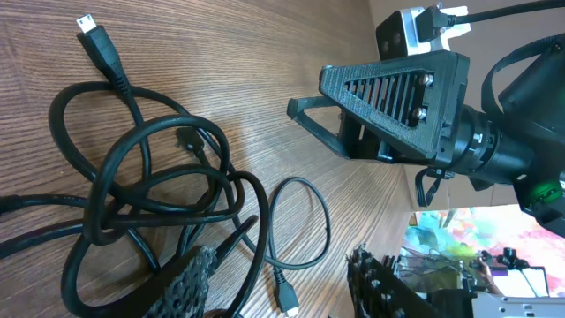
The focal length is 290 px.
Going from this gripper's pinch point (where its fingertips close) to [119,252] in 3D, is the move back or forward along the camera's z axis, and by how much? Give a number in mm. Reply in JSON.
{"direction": "forward", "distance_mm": 83}

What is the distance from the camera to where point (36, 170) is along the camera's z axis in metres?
0.15

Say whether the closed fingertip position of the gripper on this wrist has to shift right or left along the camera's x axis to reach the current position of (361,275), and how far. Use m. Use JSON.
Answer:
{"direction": "right", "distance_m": 0.024}

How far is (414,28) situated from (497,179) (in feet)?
0.46

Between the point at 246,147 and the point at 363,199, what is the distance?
34.1 centimetres

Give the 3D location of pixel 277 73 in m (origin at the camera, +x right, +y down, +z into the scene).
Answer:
(-0.007, -0.109, 0.364)

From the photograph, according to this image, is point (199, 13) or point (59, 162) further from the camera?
point (199, 13)

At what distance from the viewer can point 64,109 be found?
0.16 metres

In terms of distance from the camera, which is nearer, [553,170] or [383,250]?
[553,170]

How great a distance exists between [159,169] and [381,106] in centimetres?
16.0

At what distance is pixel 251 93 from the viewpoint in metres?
0.31

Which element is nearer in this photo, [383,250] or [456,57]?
[456,57]

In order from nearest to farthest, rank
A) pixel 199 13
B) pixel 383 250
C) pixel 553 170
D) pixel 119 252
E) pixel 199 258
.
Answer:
pixel 199 258, pixel 119 252, pixel 553 170, pixel 199 13, pixel 383 250

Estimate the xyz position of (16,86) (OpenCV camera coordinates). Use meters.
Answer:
(-0.139, -0.039, 0.148)

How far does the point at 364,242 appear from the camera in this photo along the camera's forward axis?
532mm

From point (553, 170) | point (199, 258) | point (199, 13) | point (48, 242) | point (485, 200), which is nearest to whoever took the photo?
point (199, 258)

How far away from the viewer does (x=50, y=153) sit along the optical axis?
156 mm

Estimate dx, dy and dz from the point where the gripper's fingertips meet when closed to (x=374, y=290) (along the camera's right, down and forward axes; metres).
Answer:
(0.024, -0.001, -0.024)

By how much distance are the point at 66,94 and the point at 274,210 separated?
0.22 metres

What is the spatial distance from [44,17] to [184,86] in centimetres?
9.6

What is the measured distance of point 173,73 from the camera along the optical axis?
0.23 metres

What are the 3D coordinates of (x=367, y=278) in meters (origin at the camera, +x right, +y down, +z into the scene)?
(0.023, 0.032, 0.077)

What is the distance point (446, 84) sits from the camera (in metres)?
0.17

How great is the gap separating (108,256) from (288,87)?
0.925 ft

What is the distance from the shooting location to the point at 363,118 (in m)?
0.17

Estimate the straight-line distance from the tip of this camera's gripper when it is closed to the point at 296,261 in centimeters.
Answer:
25.7

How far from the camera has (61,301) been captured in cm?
15.0
